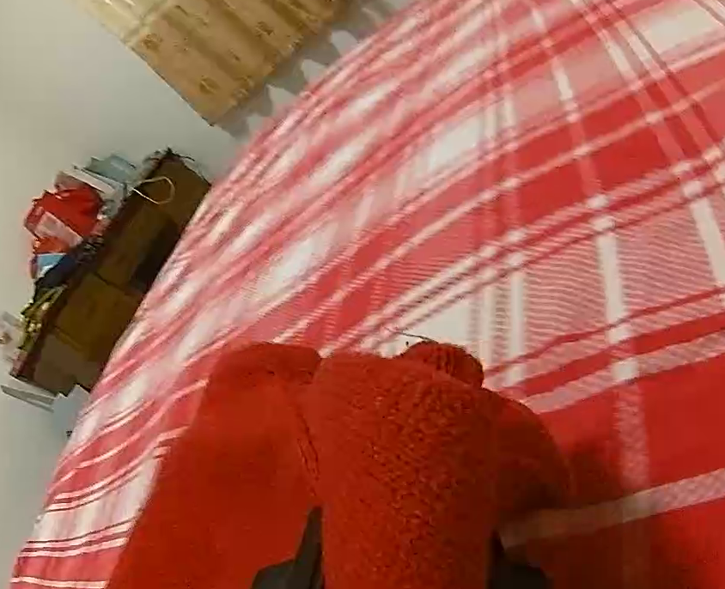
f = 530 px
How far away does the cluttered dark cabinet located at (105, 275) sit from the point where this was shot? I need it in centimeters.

193.7 cm

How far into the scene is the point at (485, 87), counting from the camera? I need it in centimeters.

35.0 cm

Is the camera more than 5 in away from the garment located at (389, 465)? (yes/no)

no

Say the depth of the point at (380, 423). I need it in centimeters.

9.2 cm

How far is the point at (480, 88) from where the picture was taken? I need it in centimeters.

35.3 cm

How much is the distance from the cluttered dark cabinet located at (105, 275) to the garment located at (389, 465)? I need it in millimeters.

2131 mm

